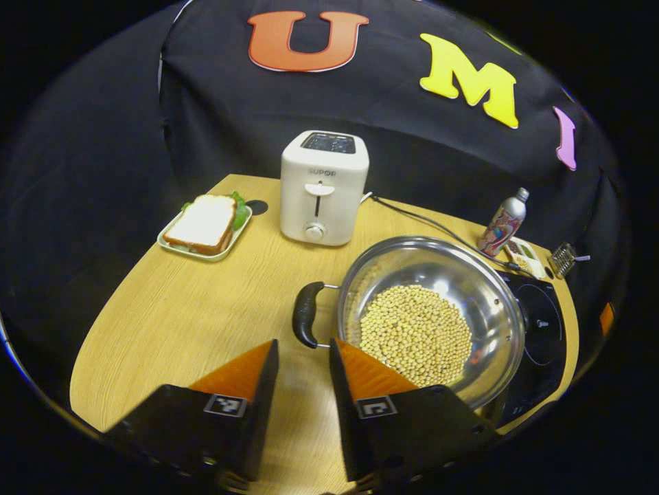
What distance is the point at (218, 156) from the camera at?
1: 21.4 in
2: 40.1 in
1

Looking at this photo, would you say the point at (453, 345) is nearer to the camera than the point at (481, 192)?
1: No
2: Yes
2

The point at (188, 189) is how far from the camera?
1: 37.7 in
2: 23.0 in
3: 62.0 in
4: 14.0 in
2

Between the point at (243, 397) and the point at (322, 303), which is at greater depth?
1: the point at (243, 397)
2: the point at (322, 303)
2

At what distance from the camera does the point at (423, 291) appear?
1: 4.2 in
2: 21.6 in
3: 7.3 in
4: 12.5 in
4

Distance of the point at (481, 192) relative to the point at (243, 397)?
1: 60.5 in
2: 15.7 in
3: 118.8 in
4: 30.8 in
4

